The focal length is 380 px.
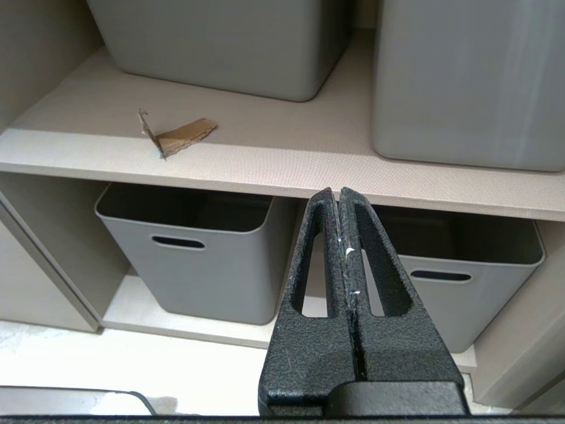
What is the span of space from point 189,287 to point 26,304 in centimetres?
31.3

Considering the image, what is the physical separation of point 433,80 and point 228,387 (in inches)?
24.09

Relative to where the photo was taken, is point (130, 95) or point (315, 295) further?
point (315, 295)

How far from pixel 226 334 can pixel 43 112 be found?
476 millimetres

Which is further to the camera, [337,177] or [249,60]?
[249,60]

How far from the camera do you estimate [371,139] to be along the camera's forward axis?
1.463 feet

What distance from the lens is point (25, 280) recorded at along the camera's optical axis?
0.64 metres

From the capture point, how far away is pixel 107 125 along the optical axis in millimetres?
513

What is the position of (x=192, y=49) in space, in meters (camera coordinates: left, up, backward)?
(0.120, 0.218, -0.517)

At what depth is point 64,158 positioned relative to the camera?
18.44 inches

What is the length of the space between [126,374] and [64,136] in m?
0.45

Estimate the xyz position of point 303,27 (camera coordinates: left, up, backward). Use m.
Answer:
(-0.025, 0.219, -0.450)

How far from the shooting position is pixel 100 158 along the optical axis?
1.536ft

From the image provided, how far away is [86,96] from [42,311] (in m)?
0.42

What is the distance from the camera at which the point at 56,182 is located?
0.59 meters

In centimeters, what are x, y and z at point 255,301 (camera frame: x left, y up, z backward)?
(4.7, -15.7, -66.5)

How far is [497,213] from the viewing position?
0.40 metres

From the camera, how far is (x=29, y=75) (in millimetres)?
537

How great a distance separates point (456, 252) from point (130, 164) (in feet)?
2.06

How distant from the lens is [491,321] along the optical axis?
62.3 centimetres

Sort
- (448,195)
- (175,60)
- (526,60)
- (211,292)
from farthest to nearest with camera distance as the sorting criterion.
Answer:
(211,292) → (175,60) → (448,195) → (526,60)

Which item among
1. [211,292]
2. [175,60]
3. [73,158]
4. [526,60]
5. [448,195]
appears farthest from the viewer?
[211,292]

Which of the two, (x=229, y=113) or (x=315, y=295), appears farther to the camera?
(x=315, y=295)
